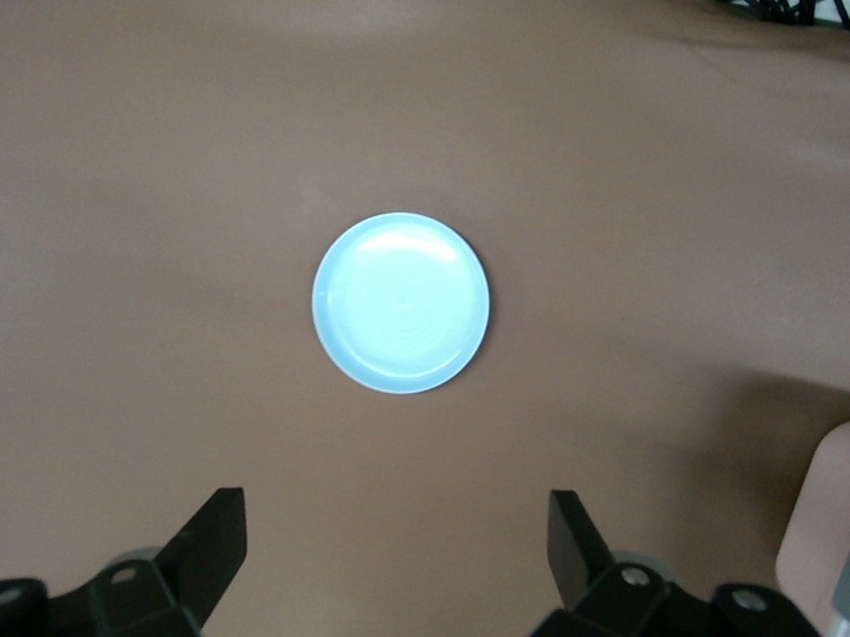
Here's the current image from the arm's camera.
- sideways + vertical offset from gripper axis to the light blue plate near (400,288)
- 20 millimeters to the left, 66 millimeters up.
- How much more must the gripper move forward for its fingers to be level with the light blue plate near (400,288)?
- Approx. 380 millimeters.
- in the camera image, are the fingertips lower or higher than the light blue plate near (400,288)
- Lower.
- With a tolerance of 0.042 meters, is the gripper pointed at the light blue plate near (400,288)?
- No
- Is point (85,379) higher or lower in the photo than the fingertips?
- Higher.
